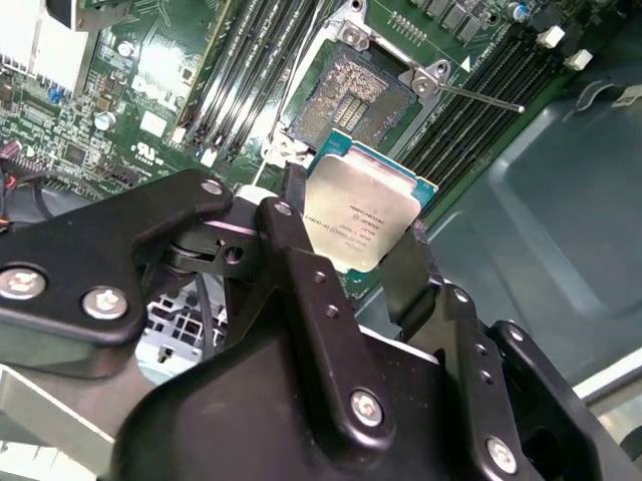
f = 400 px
1. What is the depth value of the cpu at pixel (368, 212)? Measure in centimeters. Roughly is fine.
15 cm
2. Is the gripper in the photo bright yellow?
No, it's black.
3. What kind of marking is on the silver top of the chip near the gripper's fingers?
Small printed lines of text
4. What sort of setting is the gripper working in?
It is working over a green computer circuit board inside an open case.
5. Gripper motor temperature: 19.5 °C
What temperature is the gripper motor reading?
The gripper motor reads 19.5 °C.
